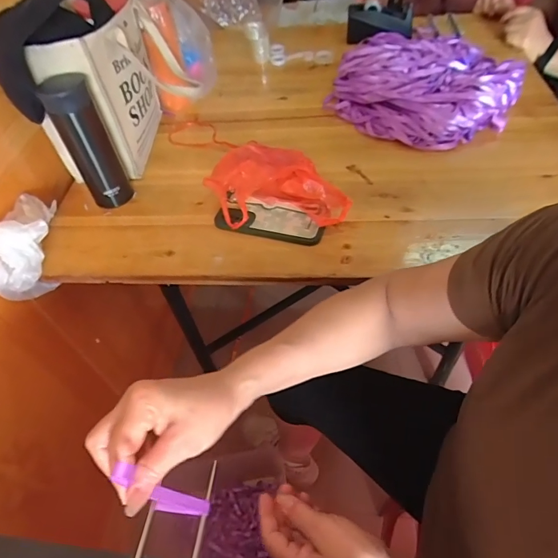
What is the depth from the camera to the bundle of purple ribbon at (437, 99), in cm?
75.4
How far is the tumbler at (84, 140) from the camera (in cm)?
61.6
